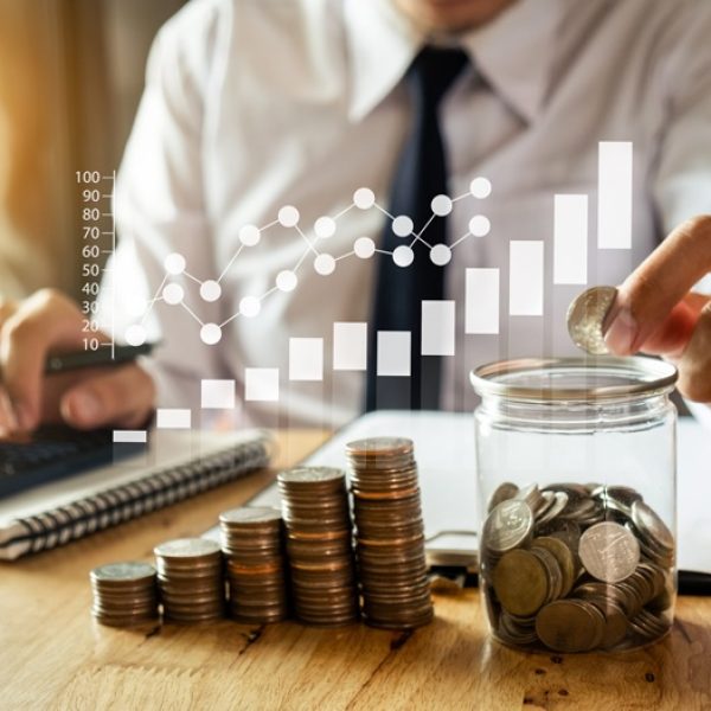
Question: How far does the jar rim near (562, 367) extend at its longest? [centimetres] Just the number.
Answer: 8.2

Question: What length does the silver coin near (590, 319) have? [centimetres] Just the number.
Answer: 2.6

Question: How much is the width of the glass jar near (576, 500)? [centimetres] Just the number.
Answer: 7.4

Question: What's the physical length of the glass jar near (576, 500)? [centimetres] Just the number.
Answer: 11.0

Question: What's the actual width across the notebook spiral binding near (136, 498)? [centimetres] Just the number.
Answer: 1.6

Question: Depth reading at the notebook spiral binding near (136, 498)? [centimetres] Just the number.
Answer: 85.7

Question: Distance of the silver coin near (590, 319) from the lens? [centimetres] Just the number.
Answer: 74.6

